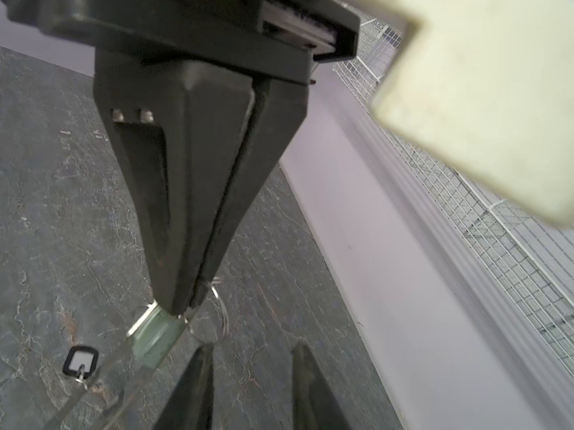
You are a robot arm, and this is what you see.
Depth-wise, along the approach, the thin strip at (61, 418) lies in front of the fingers by 102 millimetres.
The gap from the gripper tips to the black key tag at (82, 360) is around 304 millimetres.
In the plane normal to the approach direction, the tool must move to align with the thin strip at (61, 418) by 161 millimetres left and 207 millimetres down.
